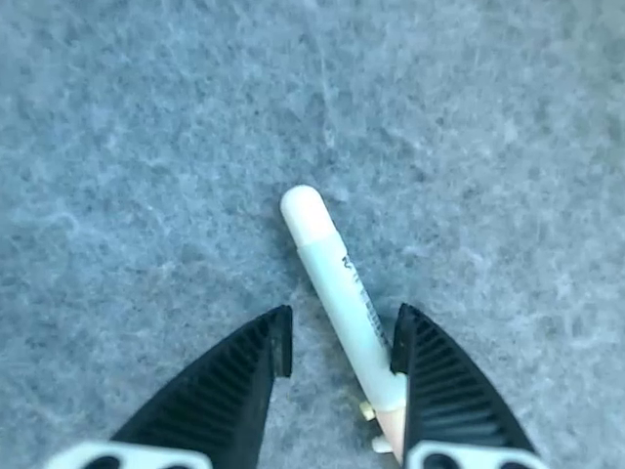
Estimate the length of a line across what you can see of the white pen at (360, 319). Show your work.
True size ≈ 1.2 cm
Opposite edges: (334, 330), (376, 313)
Size in the image = √((376 − 334)² + (330 − 313)²) = 45 px
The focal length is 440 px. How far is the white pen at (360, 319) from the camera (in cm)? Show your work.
Distance = focal length × true size ÷ size in the image = 440 × 1.2 ÷ 45 = 11.7 cm
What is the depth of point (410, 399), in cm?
8.9
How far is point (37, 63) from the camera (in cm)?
11.2
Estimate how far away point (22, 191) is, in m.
0.12
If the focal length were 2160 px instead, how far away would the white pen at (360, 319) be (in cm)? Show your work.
Distance = focal length × true size ÷ size in the image = 2160 × 1.2 ÷ 45 = 57.6 cm
